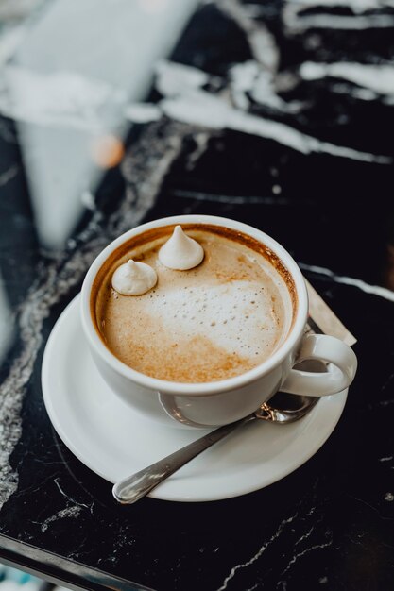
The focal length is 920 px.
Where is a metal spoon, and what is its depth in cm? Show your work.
Pixel: (190, 451)
Opposite edges: (114, 495), (315, 396)
Span in the image = √((315 - 114)² + (495 - 396)²) = 224 px
Actual span ≈ 10.3 cm
Distance from the camera = focal length × actual span / span in the image = 920 × 10.3 / 224 = 42.3 cm
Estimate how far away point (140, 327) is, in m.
0.443
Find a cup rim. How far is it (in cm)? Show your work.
Pixel: (196, 386)
Opposite edges: (82, 318), (307, 305)
Span in the image = √((307 - 82)² + (318 - 305)²) = 225 px
Actual span ≈ 10.2 cm
Distance from the camera = focal length × actual span / span in the image = 920 × 10.2 / 225 = 41.7 cm
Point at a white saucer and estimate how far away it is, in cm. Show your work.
Pixel: (152, 441)
Opposite edges: (44, 393), (297, 466)
Span in the image = √((297 - 44)² + (466 - 393)²) = 263 px
Actual span ≈ 12.5 cm
Distance from the camera = focal length × actual span / span in the image = 920 × 12.5 / 263 = 43.7 cm
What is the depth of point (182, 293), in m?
0.456
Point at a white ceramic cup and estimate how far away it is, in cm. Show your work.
Pixel: (229, 389)
Opposite edges: (89, 344), (355, 366)
Span in the image = √((355 - 89)² + (366 - 344)²) = 267 px
Actual span ≈ 12.1 cm
Distance from the camera = focal length × actual span / span in the image = 920 × 12.1 / 267 = 41.7 cm
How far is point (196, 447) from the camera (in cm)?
42.7
